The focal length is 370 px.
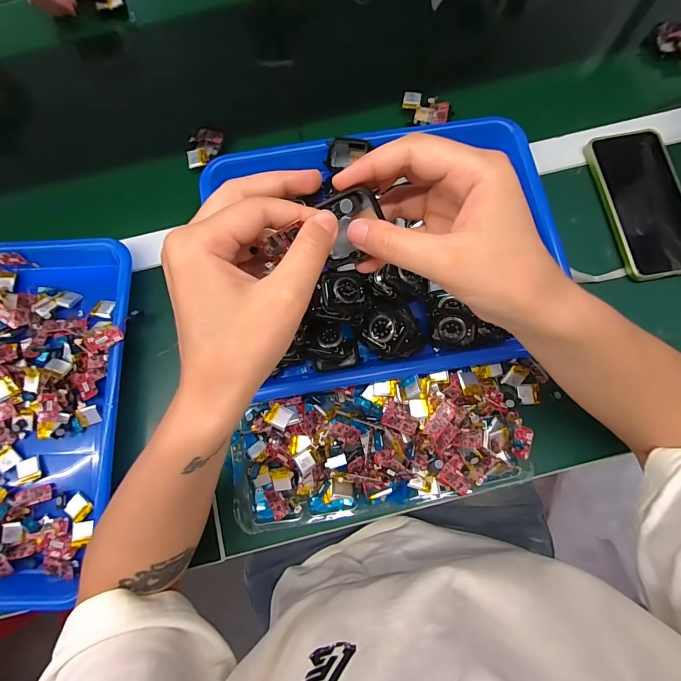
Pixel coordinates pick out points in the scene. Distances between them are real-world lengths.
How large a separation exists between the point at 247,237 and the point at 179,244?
3.0cm

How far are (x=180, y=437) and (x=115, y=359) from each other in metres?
0.198

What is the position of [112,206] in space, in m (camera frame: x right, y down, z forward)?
(-0.442, -0.260, 0.715)

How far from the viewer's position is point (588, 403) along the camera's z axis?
27.5 centimetres

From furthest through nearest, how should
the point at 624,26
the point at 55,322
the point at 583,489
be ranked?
the point at 624,26 > the point at 583,489 > the point at 55,322

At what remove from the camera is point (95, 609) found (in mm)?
238

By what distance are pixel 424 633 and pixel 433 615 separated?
0.016m

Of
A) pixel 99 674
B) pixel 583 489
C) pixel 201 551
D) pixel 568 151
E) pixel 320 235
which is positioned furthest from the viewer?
pixel 583 489

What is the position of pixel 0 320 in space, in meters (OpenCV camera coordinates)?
(-0.330, -0.019, 0.358)

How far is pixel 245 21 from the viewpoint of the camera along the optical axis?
0.852 m

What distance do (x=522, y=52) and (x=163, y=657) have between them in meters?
2.058

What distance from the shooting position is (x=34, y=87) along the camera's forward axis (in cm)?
109.4

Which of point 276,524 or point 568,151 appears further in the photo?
point 568,151

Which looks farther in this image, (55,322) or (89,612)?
(55,322)

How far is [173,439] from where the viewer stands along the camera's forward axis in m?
0.197

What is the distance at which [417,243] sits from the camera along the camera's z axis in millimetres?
181

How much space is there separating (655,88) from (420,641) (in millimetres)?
875

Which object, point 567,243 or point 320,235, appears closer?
point 320,235

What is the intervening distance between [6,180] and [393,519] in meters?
1.462

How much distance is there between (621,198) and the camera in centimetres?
49.3

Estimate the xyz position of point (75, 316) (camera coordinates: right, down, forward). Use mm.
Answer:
(-269, -24, 374)

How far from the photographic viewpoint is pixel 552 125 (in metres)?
0.692

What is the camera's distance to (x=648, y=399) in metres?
0.250
